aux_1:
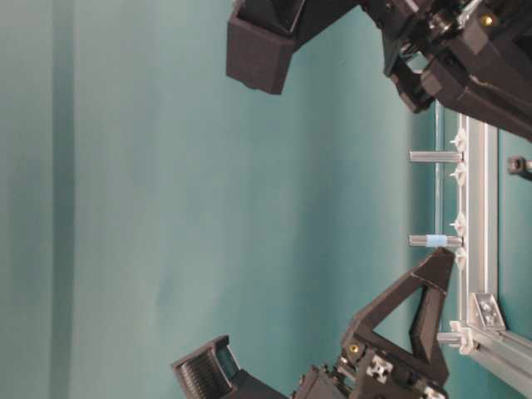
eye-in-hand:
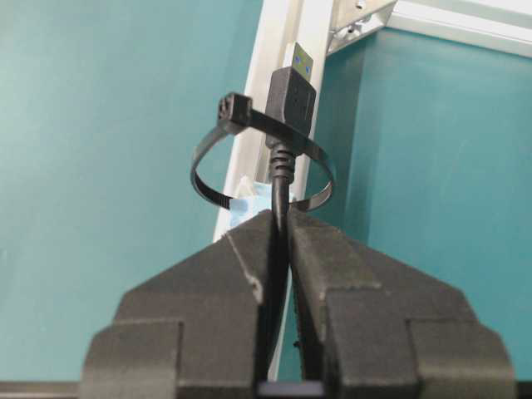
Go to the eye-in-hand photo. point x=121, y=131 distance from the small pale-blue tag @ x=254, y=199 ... 8.1cm
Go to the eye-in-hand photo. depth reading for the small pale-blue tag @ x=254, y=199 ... 18.0cm
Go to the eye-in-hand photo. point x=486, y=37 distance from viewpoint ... 25.9cm
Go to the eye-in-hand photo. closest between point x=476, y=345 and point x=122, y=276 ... point x=476, y=345
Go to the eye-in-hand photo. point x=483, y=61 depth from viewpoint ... 26.4cm
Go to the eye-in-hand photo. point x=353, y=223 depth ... 22.3cm
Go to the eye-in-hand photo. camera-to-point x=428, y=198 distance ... 23.1cm
